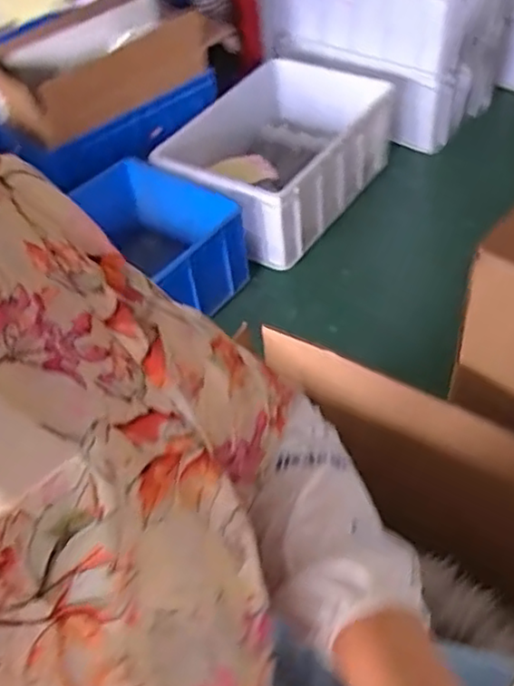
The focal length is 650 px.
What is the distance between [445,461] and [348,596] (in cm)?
59.6

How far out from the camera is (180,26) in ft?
6.347

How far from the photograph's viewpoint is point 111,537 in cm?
22.6

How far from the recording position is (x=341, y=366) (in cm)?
89.2

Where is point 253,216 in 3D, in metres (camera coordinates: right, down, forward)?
(-0.008, -0.313, 1.626)

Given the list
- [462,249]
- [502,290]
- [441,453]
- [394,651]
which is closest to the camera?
[394,651]

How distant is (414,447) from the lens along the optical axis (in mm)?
872

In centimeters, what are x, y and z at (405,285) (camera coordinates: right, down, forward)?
(37.7, -14.7, 164.5)

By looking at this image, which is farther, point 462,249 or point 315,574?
point 462,249

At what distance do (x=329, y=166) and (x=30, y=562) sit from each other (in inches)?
63.65

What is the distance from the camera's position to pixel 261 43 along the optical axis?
2.075 metres

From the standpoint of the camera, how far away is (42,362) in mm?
225

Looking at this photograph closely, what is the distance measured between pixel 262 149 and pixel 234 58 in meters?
0.353

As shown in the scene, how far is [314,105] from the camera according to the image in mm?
2066

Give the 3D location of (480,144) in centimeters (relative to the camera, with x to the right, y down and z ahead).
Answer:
(69.3, -61.3, 201.5)

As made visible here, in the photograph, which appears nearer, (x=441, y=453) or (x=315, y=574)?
(x=315, y=574)

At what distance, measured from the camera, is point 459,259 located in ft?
5.317

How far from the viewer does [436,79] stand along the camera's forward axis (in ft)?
6.083

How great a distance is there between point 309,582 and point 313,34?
6.445 ft

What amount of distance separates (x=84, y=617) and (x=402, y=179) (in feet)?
6.185

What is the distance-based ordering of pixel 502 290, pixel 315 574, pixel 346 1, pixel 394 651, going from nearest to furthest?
pixel 394 651 < pixel 315 574 < pixel 502 290 < pixel 346 1

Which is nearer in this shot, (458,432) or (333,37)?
(458,432)

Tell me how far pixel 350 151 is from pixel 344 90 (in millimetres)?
300
